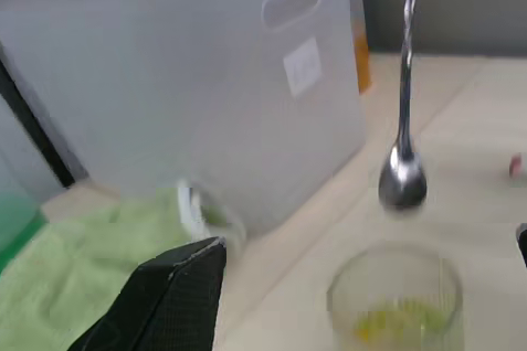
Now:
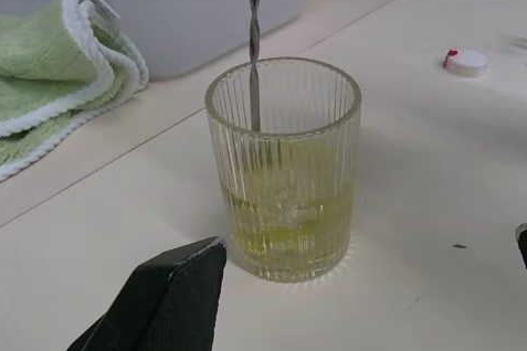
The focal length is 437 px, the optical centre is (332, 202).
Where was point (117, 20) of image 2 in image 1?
[219, 198]
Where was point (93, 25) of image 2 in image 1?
[202, 212]
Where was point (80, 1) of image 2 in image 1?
[191, 196]
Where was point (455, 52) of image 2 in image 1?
[518, 160]
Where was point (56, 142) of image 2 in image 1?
hidden
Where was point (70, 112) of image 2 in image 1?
hidden
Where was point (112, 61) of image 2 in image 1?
hidden
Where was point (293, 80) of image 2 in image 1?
[393, 264]
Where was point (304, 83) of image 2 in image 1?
[403, 265]
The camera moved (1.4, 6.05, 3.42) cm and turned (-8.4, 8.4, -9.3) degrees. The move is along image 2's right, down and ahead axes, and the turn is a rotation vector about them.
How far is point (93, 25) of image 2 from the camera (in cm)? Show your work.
Same point in image 1: (202, 212)
Lens distortion: small
Without the rotation = (202, 212) rotated by (8.4, -8.4, 9.3) degrees = (132, 118)
Parallax in y = 118 − 25 = 93 px
Pixels from centre = 118 − 202 = -84 px
Depth = (focal length × move down − pixels from centre × move ahead) ÷ parallax = (437 × 6.05 − (-84) × 3.42) ÷ 93 = (2643.85 − (-287.28)) ÷ 93 = 2931.13 ÷ 93 = 31.5 cm
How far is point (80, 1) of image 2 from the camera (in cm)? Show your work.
Same point in image 1: (191, 196)
Lens distortion: small
Without the rotation = (191, 196) rotated by (8.4, -8.4, 9.3) degrees = (122, 99)
Parallax in y = 99 − 1 = 98 px
Pixels from centre = 99 − 202 = -103 px
Depth = (focal length × move down − pixels from centre × move ahead) ÷ parallax = (437 × 6.05 − (-103) × 3.42) ÷ 98 = (2643.85 − (-352.26)) ÷ 98 = 2996.11 ÷ 98 = 30.6 cm
